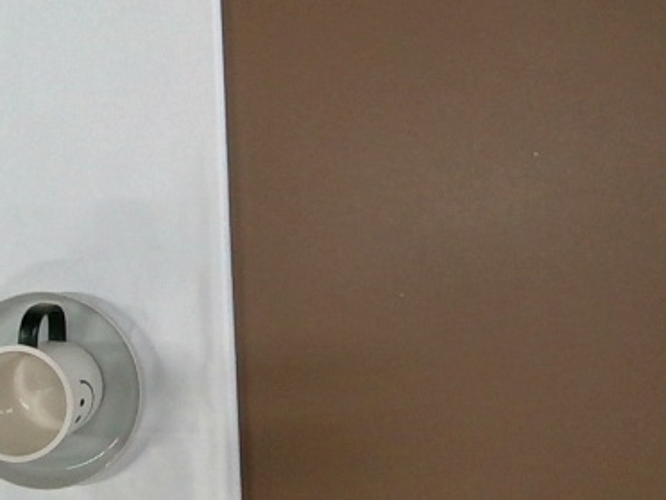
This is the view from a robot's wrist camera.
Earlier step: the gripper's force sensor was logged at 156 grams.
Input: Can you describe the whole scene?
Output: The view is split between a white surface on the left and a larger brown surface on the right. At the lower left, a white mug with a simple face drawn on it rests on a gray plate, partly cut off by the photo's edge. The brown area is almost entirely bare.
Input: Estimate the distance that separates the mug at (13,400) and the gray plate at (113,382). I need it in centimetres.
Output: about 9.4 centimeters
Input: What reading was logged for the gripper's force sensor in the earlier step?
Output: 156 grams
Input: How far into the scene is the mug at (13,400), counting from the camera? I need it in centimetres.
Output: about 64.1 centimeters
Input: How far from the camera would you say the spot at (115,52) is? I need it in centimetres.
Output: about 65.2 centimeters
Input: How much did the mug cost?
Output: The photo can't tell us the mug's price.
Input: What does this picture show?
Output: A white mug with a dark handle sits on a gray plate on a white surface, next to a large plain brown surface.
